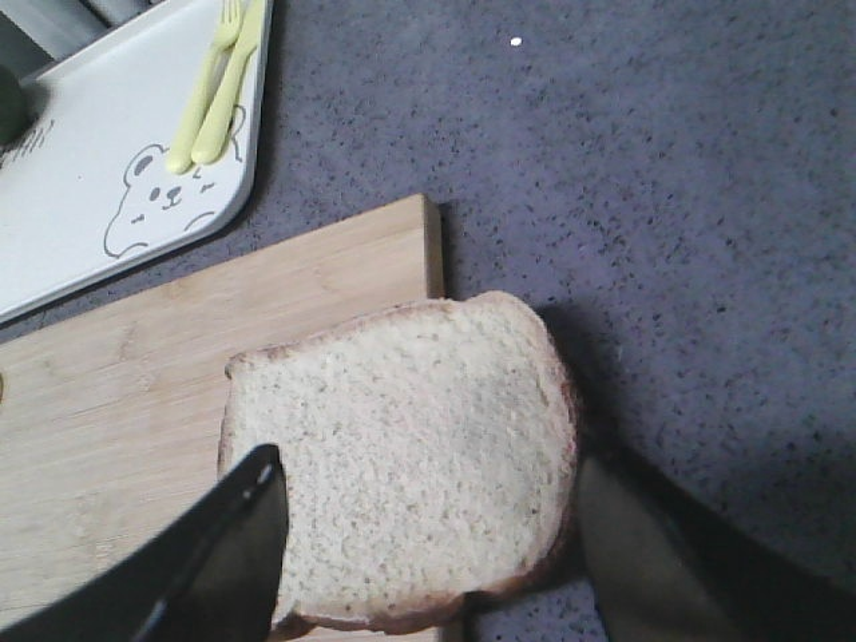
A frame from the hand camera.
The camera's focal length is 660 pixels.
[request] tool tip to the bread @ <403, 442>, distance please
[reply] approx. 0.102 m
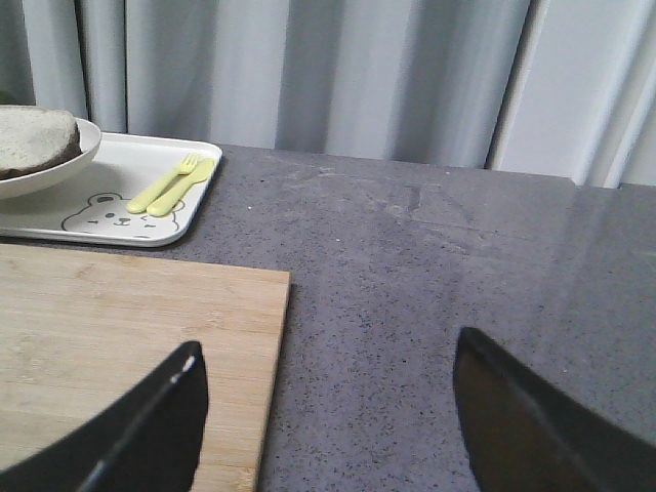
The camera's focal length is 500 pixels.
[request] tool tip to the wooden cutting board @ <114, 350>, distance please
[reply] approx. 0.289 m
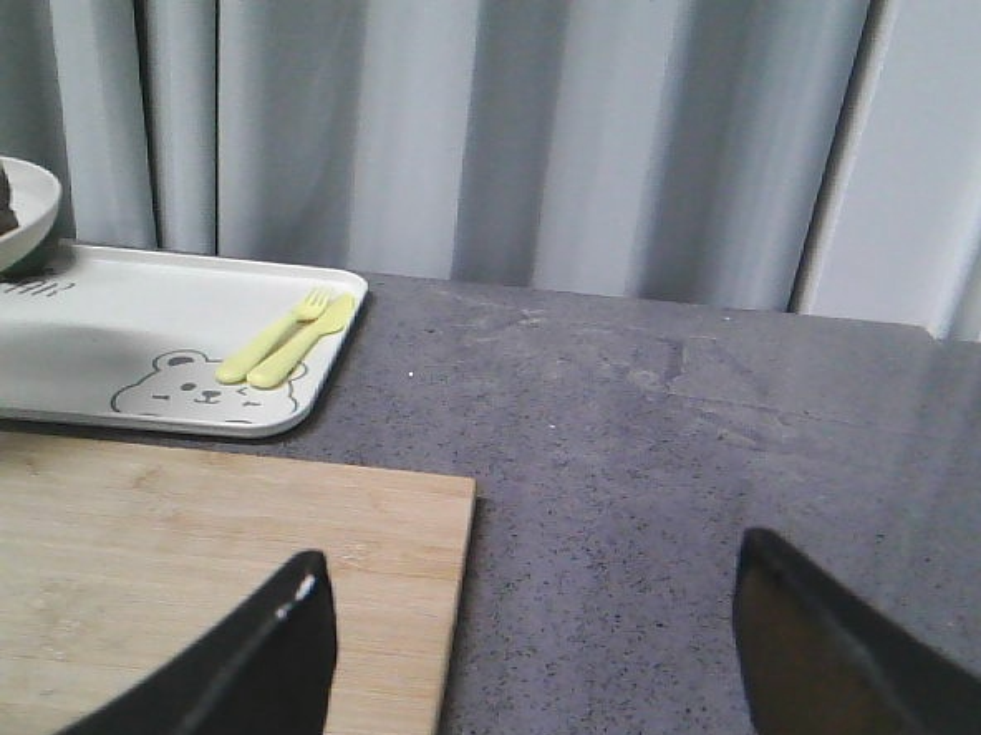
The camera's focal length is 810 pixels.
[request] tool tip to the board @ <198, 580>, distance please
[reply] approx. 0.304 m
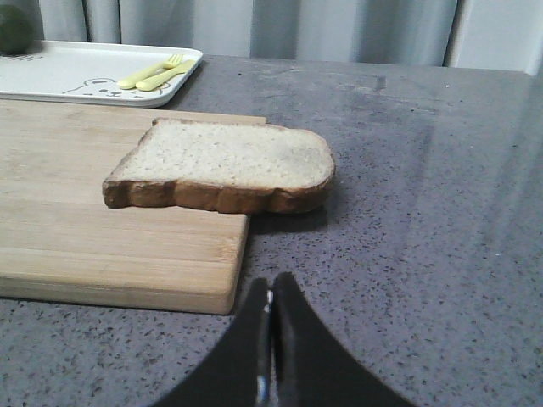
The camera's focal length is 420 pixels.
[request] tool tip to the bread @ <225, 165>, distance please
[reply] approx. 0.162 m
